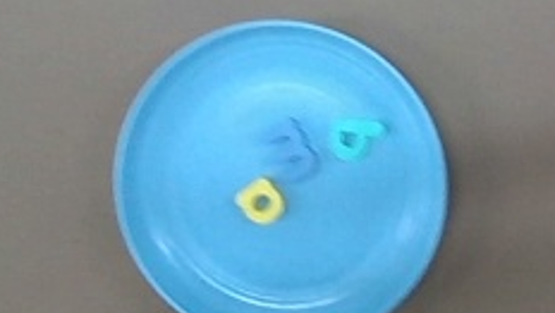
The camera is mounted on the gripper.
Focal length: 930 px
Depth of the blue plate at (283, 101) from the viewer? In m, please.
0.561 m

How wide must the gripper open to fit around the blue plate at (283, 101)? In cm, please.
19.8 cm

